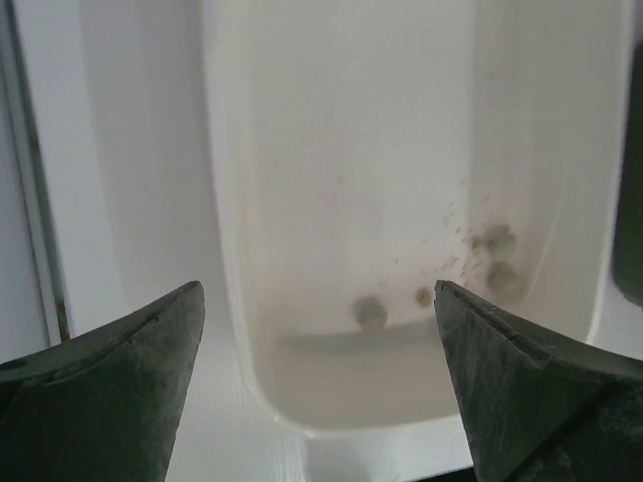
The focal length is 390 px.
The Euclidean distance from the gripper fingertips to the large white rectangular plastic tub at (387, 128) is 0.26 meters.
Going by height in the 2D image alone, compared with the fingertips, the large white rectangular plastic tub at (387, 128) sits higher.
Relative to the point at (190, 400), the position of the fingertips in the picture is higher.
